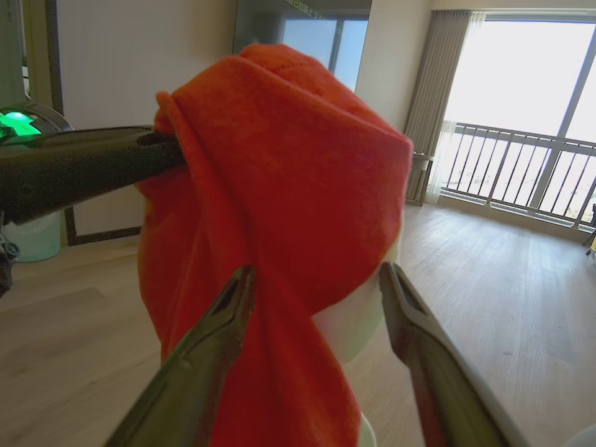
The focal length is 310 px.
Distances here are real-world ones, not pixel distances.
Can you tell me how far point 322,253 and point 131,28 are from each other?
5.231ft

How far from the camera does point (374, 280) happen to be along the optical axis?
0.11 meters

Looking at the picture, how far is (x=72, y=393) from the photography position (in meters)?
0.70

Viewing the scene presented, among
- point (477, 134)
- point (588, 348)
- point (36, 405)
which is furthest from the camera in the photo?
point (477, 134)

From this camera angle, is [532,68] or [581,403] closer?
[581,403]

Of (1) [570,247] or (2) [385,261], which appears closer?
(2) [385,261]

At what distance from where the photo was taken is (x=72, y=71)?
3.926ft

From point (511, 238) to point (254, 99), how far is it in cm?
298.0

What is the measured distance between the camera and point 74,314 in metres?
0.97

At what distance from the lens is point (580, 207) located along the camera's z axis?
2778 mm

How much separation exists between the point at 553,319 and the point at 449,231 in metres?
1.19

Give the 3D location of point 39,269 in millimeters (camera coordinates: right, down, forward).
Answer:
(-961, 173, 1175)

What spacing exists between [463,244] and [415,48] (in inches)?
84.35

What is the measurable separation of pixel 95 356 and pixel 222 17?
156.0 cm

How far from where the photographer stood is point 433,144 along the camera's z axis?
3.20 m

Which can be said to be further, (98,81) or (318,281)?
(98,81)

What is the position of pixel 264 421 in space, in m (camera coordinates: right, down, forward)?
(-0.011, 0.065, 0.102)

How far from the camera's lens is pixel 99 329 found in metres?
0.91

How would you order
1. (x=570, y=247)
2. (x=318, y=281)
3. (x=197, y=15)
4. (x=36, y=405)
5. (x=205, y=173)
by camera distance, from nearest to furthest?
(x=318, y=281)
(x=205, y=173)
(x=36, y=405)
(x=197, y=15)
(x=570, y=247)

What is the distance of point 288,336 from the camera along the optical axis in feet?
0.33

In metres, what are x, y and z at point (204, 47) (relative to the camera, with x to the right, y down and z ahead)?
(-0.456, -0.862, 1.524)

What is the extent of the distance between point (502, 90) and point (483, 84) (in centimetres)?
19.5

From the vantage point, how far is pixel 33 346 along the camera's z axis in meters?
0.82
